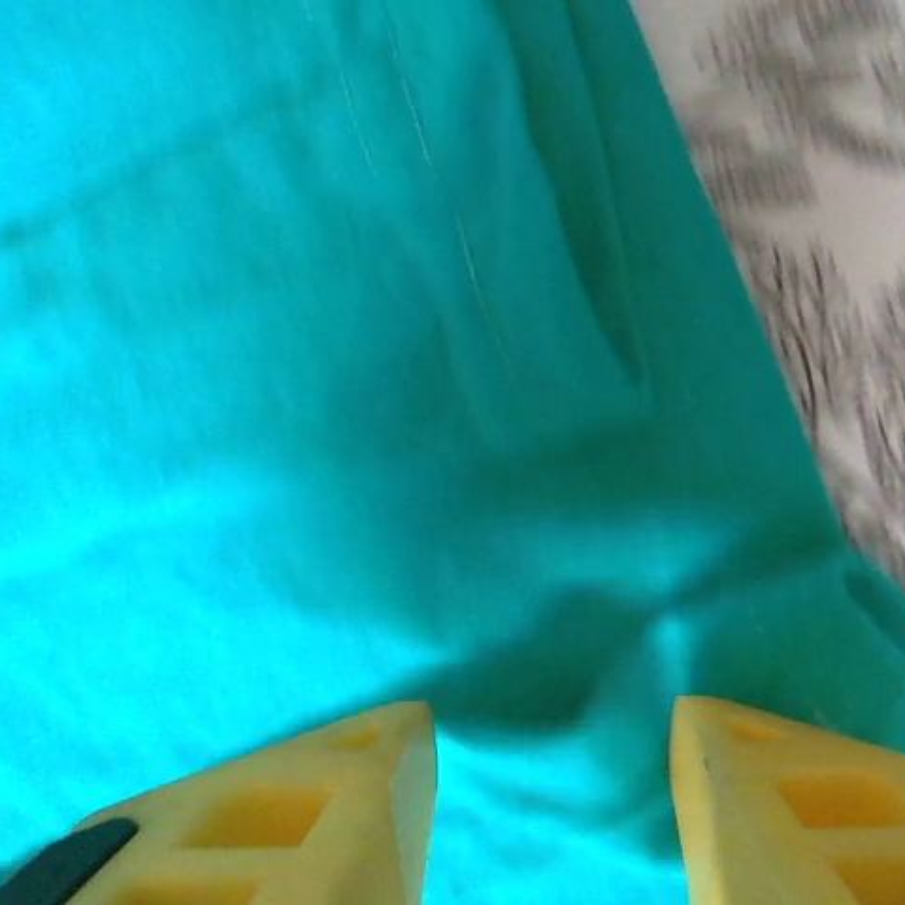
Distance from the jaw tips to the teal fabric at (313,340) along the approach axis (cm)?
approximately 2.3 cm
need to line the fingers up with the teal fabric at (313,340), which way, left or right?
left
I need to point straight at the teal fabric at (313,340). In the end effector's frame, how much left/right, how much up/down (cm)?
left by 3.1 cm, then up by 4.5 cm
